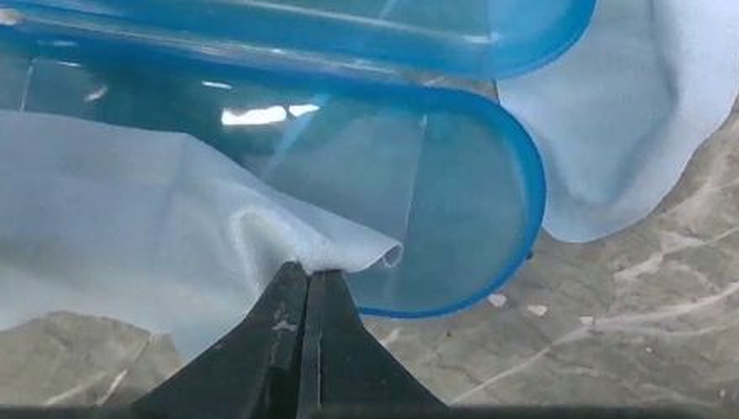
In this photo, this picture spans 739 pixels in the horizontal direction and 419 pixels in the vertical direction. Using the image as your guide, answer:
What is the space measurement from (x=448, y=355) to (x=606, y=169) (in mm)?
66

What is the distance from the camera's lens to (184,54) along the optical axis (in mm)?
185

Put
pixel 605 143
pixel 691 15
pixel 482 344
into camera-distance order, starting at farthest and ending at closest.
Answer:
1. pixel 482 344
2. pixel 605 143
3. pixel 691 15

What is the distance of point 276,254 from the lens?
151 millimetres

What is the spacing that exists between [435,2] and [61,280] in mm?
110

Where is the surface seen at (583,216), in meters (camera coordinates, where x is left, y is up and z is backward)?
(-0.051, -0.002, -0.179)

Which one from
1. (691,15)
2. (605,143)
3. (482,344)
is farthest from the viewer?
(482,344)

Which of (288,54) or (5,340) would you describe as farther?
(5,340)

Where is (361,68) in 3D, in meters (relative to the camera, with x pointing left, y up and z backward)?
(0.002, 0.036, -0.183)

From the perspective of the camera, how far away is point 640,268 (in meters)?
0.19

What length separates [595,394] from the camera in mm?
201

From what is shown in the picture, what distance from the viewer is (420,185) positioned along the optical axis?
0.18 meters

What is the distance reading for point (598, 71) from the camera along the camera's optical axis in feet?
0.57

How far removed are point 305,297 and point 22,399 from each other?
0.467ft

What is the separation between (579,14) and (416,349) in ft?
0.32

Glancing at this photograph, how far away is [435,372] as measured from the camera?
0.20m

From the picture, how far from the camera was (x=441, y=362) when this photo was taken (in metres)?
0.20

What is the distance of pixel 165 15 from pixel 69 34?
26 mm

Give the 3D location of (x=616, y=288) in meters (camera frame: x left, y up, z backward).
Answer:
(-0.064, -0.020, -0.192)

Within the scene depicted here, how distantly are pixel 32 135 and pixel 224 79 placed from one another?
0.05 meters

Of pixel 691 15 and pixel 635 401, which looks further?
pixel 635 401

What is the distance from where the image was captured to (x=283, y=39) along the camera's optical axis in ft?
0.60
